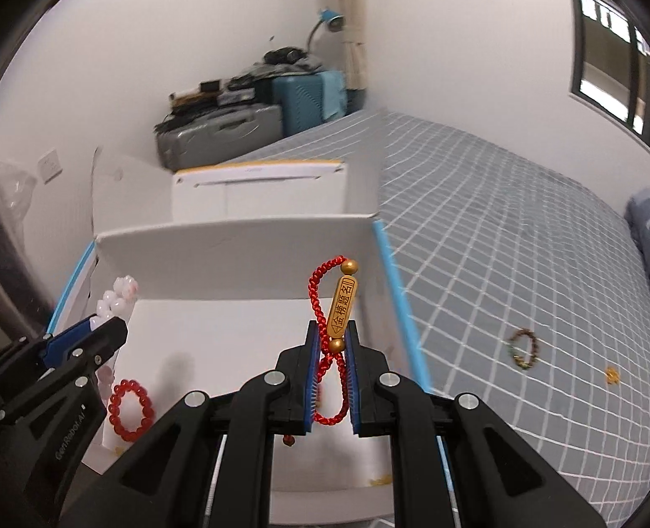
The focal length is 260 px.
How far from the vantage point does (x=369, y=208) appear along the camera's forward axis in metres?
0.268

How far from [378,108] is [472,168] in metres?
0.645

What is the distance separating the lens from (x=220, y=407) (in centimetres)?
6.6

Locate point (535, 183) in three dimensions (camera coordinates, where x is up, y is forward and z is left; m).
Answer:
(0.298, 0.667, -0.766)

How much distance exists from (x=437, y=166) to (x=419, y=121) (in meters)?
0.424

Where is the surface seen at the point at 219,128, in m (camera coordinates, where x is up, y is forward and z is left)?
(0.438, 0.699, 0.347)

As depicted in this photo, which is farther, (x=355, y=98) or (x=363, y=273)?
(x=355, y=98)

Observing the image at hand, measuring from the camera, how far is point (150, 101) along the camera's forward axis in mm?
624

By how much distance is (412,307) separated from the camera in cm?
31.1

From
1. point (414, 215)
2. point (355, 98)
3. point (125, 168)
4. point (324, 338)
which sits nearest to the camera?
point (324, 338)

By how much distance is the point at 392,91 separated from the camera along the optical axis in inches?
39.68

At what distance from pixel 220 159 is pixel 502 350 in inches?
34.83

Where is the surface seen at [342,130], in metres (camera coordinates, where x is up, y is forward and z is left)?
(0.522, 0.902, -0.066)

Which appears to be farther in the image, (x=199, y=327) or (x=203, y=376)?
(x=199, y=327)

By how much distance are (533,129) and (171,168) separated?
138.7cm

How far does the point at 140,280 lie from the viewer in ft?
0.894

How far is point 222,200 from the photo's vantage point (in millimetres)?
439

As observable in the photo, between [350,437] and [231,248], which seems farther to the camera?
[231,248]

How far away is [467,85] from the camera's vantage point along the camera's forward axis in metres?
0.775

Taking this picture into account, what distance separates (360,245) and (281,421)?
211 mm

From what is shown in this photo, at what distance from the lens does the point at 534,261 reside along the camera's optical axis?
0.399 m

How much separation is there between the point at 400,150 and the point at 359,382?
870 mm

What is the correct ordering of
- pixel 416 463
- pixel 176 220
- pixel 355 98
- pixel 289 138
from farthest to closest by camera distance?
pixel 355 98
pixel 289 138
pixel 176 220
pixel 416 463
